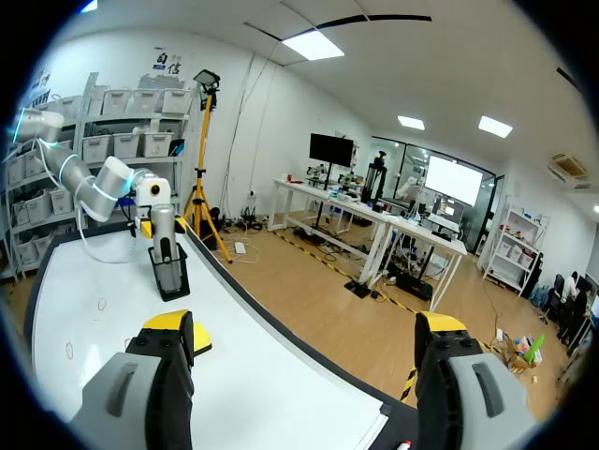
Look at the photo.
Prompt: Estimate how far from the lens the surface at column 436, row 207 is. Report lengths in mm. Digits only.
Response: 1738

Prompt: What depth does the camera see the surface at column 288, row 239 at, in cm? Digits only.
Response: 266.7

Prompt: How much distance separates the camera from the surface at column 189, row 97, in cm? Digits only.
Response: 127.1

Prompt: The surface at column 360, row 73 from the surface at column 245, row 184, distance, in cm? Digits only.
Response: 258.0

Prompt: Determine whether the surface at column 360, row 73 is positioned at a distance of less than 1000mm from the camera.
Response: nope

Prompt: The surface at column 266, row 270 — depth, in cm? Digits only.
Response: 188.4

